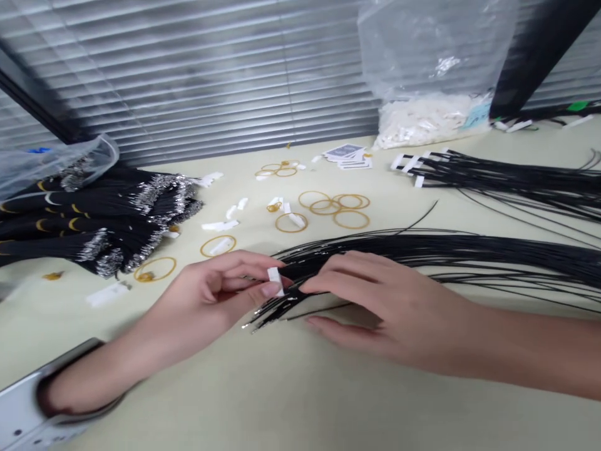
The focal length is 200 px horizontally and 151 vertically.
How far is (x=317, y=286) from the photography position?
139 mm

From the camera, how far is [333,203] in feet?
0.953

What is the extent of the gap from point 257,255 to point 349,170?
297mm

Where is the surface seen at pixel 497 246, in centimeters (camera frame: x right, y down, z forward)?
(19.1, 2.7, 21.1)

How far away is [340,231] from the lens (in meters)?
0.246

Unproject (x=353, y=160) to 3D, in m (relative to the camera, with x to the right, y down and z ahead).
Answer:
(0.101, -0.169, 0.393)

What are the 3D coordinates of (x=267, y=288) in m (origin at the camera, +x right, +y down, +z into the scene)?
(-0.027, 0.065, 0.154)

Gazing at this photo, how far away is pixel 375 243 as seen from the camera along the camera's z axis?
0.221m

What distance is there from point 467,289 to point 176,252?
29.7cm

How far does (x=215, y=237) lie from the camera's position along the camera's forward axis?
251mm

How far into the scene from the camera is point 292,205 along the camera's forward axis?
29.1 cm

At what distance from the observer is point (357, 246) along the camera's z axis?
0.722ft

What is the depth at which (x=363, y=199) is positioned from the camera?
29.1 centimetres

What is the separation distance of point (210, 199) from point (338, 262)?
0.892 ft

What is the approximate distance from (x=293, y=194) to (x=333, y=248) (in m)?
0.143

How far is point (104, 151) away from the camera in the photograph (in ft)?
0.984
